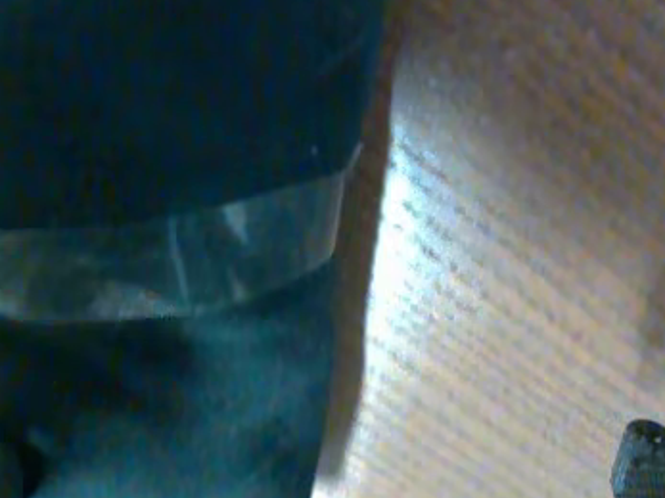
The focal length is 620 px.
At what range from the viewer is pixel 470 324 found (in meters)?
0.112

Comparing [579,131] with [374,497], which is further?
[374,497]

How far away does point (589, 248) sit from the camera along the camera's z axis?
10.1 centimetres

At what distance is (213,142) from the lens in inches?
3.27

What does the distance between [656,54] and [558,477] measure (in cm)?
8.2

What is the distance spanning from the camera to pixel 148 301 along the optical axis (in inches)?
3.62

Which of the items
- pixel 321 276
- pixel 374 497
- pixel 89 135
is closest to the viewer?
pixel 89 135

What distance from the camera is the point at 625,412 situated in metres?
0.115

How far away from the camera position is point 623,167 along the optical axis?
0.094 m

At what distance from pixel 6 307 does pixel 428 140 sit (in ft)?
0.227

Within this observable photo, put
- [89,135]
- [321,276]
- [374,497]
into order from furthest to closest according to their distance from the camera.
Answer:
[374,497] > [321,276] > [89,135]

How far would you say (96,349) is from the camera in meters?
0.095

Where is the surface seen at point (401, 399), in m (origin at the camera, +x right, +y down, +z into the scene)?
(0.013, 0.029, 0.123)

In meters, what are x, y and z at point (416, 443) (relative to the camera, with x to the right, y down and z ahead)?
(0.017, 0.039, 0.128)

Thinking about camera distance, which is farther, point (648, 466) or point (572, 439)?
point (572, 439)

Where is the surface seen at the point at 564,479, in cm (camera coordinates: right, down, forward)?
(4.6, 4.6, 12.6)

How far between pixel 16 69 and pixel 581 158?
8.0cm

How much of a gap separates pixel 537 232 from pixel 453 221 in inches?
0.53

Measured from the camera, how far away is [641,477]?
0.298 ft

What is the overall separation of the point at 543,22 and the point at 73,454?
98 millimetres

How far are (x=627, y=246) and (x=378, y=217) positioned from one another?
3.9 centimetres

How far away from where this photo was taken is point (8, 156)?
8.1 cm
